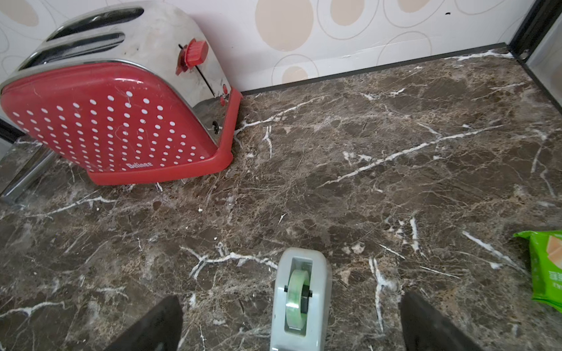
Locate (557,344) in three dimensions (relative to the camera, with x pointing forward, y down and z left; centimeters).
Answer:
(19.5, 14.6, -25.6)

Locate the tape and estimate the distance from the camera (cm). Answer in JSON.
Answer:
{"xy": [301, 312], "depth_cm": 21.9}

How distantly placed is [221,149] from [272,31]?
23.7 centimetres

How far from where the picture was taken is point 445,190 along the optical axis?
286 mm

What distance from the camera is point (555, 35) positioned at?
356 millimetres

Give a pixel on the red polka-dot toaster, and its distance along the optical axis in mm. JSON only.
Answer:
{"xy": [109, 124], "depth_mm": 298}

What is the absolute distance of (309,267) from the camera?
23.7 cm

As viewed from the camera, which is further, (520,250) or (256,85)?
(256,85)

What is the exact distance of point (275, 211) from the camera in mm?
331

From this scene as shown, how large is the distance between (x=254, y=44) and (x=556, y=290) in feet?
1.72

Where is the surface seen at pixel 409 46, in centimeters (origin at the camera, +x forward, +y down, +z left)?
(43.0, -23.4, -25.2)

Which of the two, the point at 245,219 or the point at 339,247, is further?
the point at 245,219

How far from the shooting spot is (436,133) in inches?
13.02

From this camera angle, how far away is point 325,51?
45.1 centimetres

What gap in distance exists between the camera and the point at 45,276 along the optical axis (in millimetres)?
373

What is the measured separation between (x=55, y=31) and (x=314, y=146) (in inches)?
15.97

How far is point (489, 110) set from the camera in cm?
32.8

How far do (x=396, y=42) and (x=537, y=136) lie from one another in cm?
26.5

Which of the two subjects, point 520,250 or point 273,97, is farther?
point 273,97
